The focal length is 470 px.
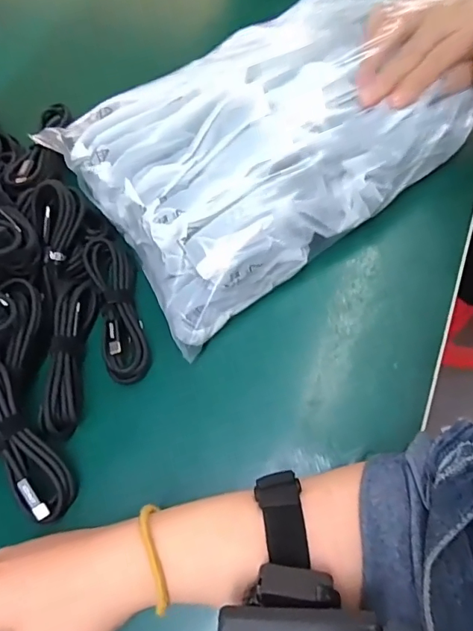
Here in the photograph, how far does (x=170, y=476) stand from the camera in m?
0.352

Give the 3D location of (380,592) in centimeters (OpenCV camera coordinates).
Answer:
(6.8, 13.1, 21.9)

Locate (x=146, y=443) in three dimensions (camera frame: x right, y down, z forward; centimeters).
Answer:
(-6.8, 9.6, 35.3)

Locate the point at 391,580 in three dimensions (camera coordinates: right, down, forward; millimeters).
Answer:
(73, 124, 218)

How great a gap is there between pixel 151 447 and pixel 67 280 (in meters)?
0.143

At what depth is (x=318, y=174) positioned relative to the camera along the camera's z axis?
337 mm

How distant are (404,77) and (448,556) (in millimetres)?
307

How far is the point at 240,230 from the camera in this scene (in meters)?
0.315

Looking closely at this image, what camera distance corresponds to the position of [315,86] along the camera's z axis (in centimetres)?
34.3

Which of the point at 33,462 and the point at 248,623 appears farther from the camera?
the point at 33,462

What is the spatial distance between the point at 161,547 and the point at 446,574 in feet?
0.446

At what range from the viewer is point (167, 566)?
0.238 meters

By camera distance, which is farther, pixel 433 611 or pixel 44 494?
pixel 44 494

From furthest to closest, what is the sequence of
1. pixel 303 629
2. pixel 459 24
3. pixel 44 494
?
pixel 459 24 → pixel 44 494 → pixel 303 629

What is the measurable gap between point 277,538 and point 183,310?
15.9 centimetres

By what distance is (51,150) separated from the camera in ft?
1.288

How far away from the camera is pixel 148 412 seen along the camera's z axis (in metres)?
0.360

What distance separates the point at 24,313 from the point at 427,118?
319 mm

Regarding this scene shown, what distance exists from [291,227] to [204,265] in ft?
0.219

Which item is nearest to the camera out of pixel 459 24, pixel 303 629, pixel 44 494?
pixel 303 629

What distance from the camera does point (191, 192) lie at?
0.326m

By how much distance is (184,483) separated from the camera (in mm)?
352

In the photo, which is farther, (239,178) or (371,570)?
(239,178)
